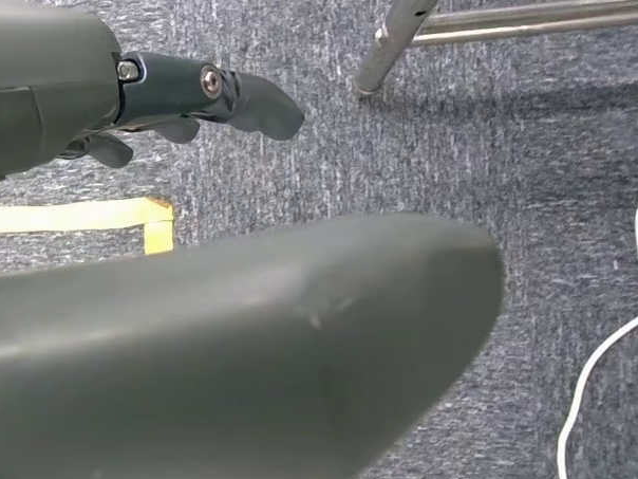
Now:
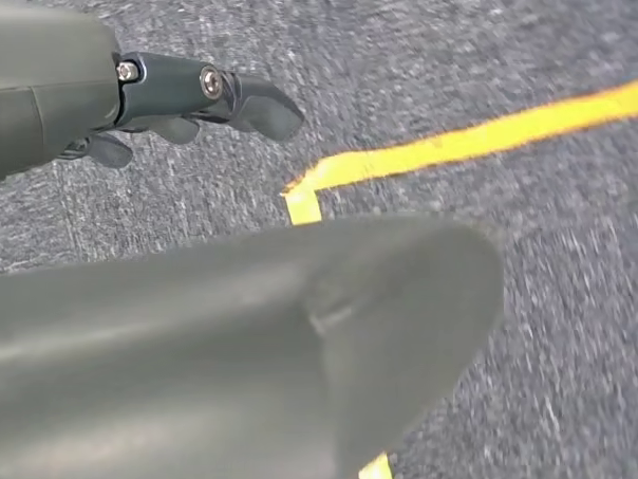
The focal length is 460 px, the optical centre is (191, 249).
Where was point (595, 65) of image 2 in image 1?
out of view
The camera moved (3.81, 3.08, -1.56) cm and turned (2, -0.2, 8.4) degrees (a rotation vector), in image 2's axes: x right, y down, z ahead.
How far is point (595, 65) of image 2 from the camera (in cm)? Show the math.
Same point in image 1: out of view, so can't triangulate
Estimated depth ~ 57.8 cm
